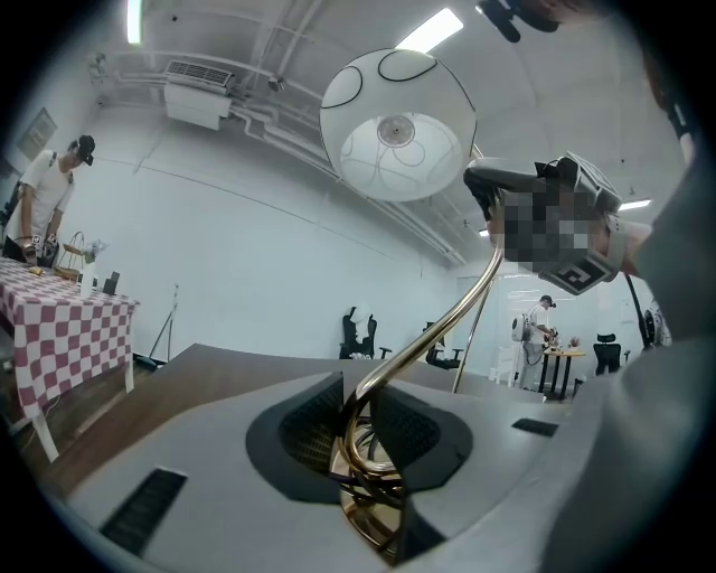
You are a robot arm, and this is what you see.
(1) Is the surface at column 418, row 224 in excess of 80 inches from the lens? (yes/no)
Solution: yes
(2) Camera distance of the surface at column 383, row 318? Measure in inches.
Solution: 111.2
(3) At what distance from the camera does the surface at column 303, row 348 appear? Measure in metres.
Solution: 2.033
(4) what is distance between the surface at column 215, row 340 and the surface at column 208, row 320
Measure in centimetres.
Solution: 23.1
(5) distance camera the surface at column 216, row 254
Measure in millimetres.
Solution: 1504
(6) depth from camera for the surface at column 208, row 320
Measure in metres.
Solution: 1.439
